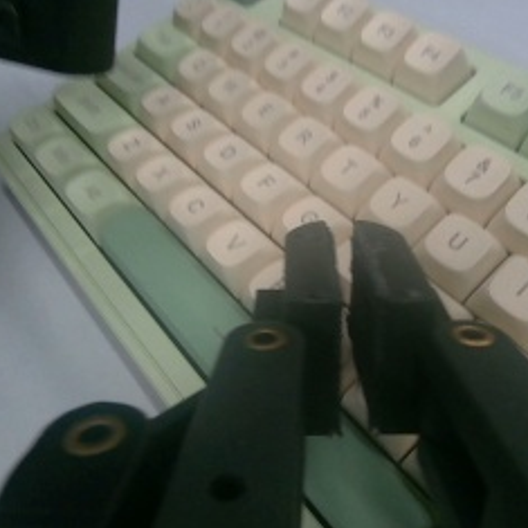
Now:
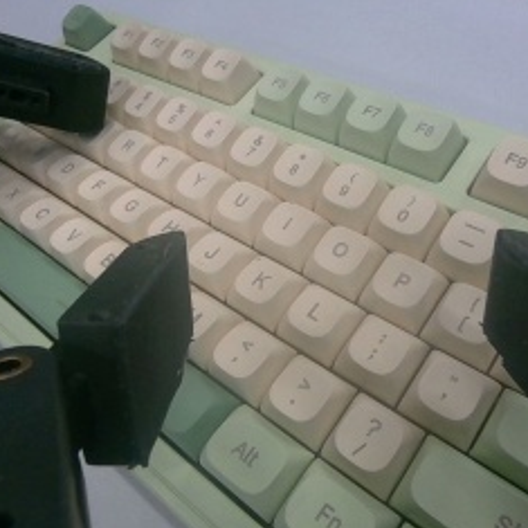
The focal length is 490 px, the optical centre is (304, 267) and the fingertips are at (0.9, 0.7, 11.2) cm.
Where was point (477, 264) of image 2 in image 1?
out of view
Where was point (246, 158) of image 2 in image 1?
[466, 185]
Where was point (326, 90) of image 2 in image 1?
out of view
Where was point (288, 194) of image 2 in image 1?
[522, 245]
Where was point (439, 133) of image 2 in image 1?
out of view
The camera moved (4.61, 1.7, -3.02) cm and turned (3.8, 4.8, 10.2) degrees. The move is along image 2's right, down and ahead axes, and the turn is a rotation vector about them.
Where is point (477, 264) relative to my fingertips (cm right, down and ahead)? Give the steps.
Same point in image 1: out of view, so can't triangulate
Depth ≈ 12.3 cm
Right of the camera = (x − centre x) × depth ÷ focal length = (477 − 304) × 12.3 ÷ 490 = 4.3 cm
Down from the camera = (y − centre y) × depth ÷ focal length = (264 − 267) × 12.3 ÷ 490 = -0.1 cm
Offset = (right, down, depth) − fingertips = (4.3, -0.1, 12.3) − (0.9, 0.7, 11.2) = (3.4, -0.8, 1.1) cm
Would the fingertips close on that exact spot? maybe
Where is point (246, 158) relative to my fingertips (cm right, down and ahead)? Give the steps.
Same point in image 1: (466, 185)
Lens distortion: small
Corrected for the turn = (466, 185) rotated by (-3.8, -4.8, -10.2) degrees = (407, 197)
Disparity in x = 407 − 246 = 161 px
Pixels from centre = 407 − 304 = 103 px
Depth = (focal length × move right − pixels from centre × move ahead) ÷ disparity = (490 × 4.61 − 103 × (-3.02)) ÷ 161 = (2258.9 − (-311.06)) ÷ 161 = 2569.96 ÷ 161 = 16.0 cm
Right of the camera = (x − centre x) × depth ÷ focal length = (246 − 304) × 16.0 ÷ 490 = -1.9 cm
Down from the camera = (y − centre y) × depth ÷ focal length = (158 − 267) × 16.0 ÷ 490 = -3.6 cm
Offset = (right, down, depth) − fingertips = (-1.9, -3.6, 16.0) − (0.9, 0.7, 11.2) = (-2.8, -4.3, 4.8) cm
Would the fingertips close on that exact spot? no
